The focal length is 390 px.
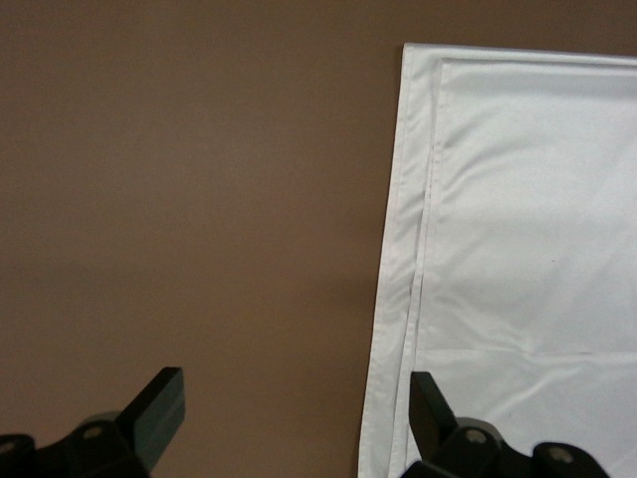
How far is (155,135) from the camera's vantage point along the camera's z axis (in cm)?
46.9

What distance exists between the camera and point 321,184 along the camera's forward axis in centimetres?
47.4

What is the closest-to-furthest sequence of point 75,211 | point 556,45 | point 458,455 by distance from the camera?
point 458,455 < point 556,45 < point 75,211

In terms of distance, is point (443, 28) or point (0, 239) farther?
point (0, 239)

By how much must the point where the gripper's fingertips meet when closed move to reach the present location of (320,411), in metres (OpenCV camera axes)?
(0.010, 0.163, 0.351)

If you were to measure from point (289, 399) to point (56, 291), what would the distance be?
1.103ft

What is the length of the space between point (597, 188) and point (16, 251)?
733 millimetres

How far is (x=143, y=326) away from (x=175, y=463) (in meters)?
0.201

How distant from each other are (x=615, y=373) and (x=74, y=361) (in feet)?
2.342

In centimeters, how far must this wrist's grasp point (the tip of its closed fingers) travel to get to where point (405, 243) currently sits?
34.2

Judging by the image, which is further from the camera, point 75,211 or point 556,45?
point 75,211

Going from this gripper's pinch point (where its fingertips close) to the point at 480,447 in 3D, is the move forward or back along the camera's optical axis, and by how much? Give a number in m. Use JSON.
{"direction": "back", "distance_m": 0.065}

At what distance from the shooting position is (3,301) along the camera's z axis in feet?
1.643

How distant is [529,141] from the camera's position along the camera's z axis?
0.459 metres

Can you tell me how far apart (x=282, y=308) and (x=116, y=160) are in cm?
27.5

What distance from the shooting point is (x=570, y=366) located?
49.8 cm

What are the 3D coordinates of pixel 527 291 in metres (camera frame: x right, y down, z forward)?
(0.260, 0.061, 0.485)

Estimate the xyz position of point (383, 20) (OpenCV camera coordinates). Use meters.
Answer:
(0.072, -0.259, 0.445)

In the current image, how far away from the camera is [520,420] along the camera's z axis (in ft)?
1.671

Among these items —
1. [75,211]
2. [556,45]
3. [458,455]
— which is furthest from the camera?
[75,211]

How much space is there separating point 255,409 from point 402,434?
0.200m

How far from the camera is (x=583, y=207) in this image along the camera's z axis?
46.9cm

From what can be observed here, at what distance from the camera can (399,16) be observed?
0.444m

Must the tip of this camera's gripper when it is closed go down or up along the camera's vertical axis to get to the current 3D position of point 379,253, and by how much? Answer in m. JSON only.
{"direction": "up", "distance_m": 0.050}

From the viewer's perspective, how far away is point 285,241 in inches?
19.07

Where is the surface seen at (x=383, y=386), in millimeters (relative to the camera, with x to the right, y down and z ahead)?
(82, 189, 507)
